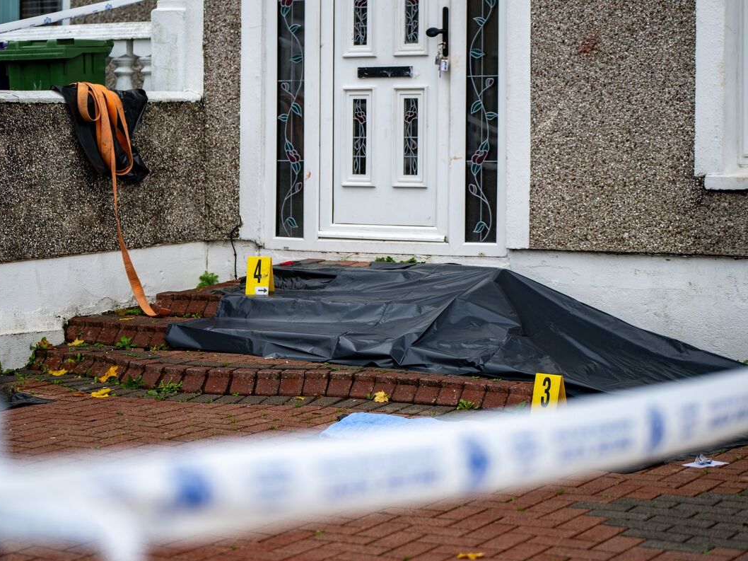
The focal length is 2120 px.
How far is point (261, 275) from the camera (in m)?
10.384
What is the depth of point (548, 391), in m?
8.144
